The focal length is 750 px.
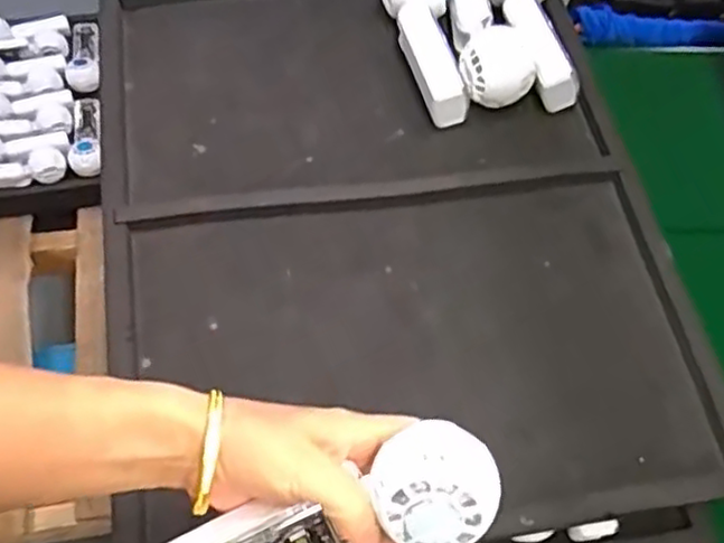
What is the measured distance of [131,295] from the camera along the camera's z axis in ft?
1.766

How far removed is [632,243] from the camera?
604mm

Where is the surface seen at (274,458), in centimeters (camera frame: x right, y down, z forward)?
(-4.1, 8.7, 34.7)

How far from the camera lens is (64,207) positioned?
4.764 ft

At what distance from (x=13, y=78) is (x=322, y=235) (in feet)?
3.828

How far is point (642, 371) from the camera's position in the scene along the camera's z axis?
546mm

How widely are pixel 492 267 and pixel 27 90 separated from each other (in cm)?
122.2

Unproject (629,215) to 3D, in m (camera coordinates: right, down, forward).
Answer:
(0.220, -0.046, 0.615)

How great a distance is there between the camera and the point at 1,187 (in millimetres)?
1404

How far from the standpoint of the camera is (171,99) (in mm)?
643

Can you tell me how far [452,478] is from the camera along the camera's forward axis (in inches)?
13.66

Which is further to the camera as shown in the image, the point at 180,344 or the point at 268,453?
the point at 180,344

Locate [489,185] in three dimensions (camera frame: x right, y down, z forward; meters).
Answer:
(0.105, -0.071, 0.614)

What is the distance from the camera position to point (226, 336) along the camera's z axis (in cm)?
53.4

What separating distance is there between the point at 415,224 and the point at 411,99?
0.447 ft

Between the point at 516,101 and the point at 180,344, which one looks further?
the point at 516,101

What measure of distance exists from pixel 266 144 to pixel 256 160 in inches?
0.71

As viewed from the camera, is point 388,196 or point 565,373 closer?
point 565,373

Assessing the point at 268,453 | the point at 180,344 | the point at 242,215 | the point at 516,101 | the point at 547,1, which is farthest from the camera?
the point at 547,1

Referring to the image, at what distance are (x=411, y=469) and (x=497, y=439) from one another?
0.159m

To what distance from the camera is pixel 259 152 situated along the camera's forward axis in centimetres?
62.2

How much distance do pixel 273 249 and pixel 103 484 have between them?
25.0 cm

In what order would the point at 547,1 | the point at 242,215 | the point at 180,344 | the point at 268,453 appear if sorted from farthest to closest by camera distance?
1. the point at 547,1
2. the point at 242,215
3. the point at 180,344
4. the point at 268,453
